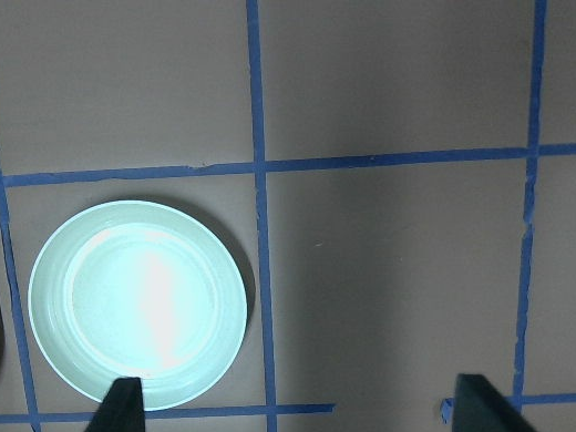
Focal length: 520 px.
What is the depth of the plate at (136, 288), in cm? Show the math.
Physical size ≈ 19.7 cm
Opposite edges: (29, 284), (245, 322)
Apparent size = sqrt((245 - 29)^2 + (322 - 284)^2) = 219 px
Distance = focal length * physical size / apparent size = 520 * 19.7 / 219 = 46.8 cm
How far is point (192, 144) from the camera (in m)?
0.455
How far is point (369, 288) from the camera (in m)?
0.480
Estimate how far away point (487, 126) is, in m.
0.446
